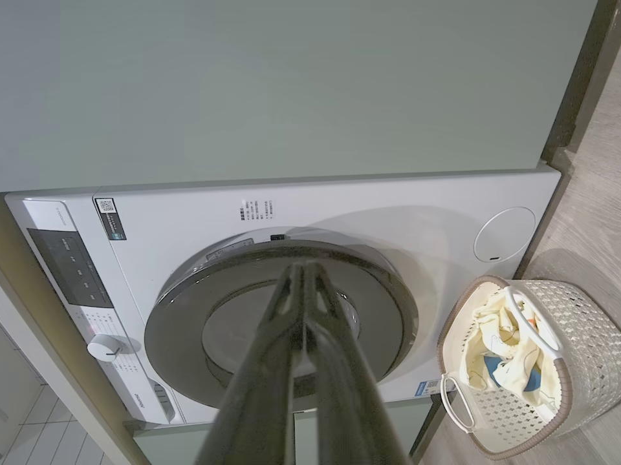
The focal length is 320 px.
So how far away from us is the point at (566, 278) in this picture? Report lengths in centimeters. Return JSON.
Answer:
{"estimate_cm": 50.2}
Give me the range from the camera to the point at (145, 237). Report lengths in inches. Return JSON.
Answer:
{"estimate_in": 17.2}
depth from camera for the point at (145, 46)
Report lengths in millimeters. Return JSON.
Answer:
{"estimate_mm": 312}
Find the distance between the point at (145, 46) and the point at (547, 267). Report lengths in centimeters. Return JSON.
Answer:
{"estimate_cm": 66.1}
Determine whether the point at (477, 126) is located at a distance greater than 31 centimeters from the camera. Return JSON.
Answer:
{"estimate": true}
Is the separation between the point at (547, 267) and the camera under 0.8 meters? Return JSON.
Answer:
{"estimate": true}
